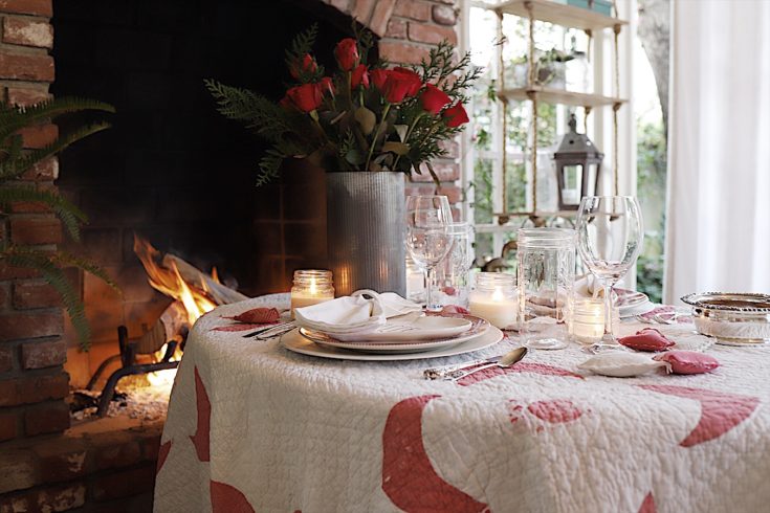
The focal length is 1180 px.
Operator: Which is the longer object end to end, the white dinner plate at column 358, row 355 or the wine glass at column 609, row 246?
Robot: The white dinner plate
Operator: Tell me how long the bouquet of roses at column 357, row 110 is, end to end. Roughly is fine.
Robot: 0.4 m
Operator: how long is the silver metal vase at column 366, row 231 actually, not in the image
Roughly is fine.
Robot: 0.2 m
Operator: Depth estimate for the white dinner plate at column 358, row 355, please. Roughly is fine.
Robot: 1.5 m
